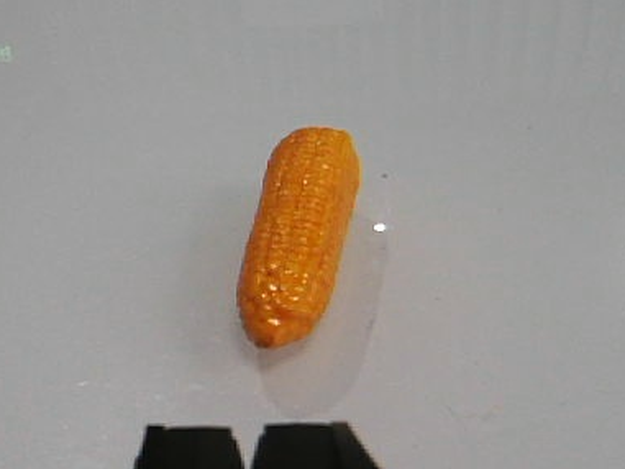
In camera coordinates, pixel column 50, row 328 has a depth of 34.8 centimetres.
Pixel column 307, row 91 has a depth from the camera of 52.8 centimetres.
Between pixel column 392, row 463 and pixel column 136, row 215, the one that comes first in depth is pixel column 392, row 463.
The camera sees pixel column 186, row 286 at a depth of 37.0 centimetres.
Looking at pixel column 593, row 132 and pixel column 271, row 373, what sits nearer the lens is pixel column 271, row 373.
